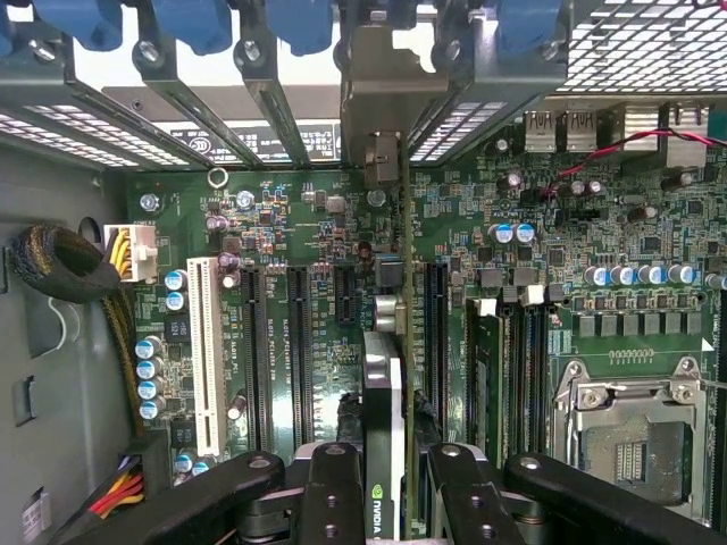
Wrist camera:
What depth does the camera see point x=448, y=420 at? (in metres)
roughly 0.209 metres

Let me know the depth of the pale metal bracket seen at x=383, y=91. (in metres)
roughly 0.096 metres

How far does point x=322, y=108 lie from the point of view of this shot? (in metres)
roughly 0.117 metres

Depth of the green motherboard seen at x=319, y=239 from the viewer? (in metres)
roughly 0.201 metres

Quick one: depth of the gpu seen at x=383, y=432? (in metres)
roughly 0.132 metres

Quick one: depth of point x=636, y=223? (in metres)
roughly 0.207 metres

